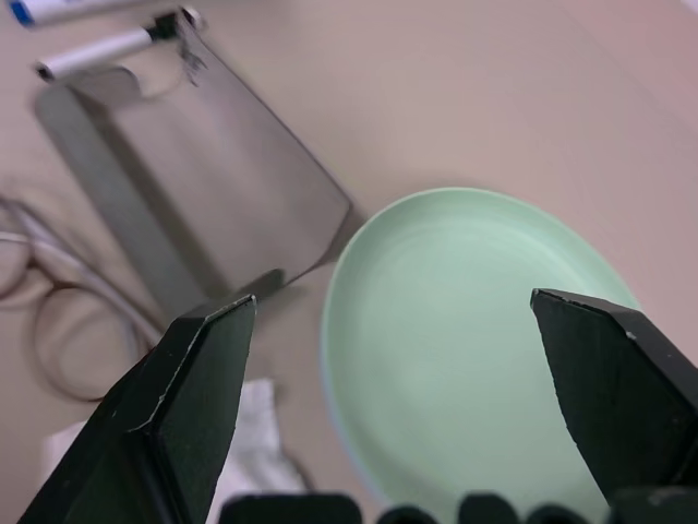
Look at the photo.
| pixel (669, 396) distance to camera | 0.062 m |
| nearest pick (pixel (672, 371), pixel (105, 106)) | Pixel (672, 371) |
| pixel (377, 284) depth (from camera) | 0.235 m |
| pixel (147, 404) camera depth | 0.061 m |
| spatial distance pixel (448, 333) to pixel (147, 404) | 0.197 m |
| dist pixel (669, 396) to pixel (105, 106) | 0.292 m |
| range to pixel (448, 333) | 0.237 m |
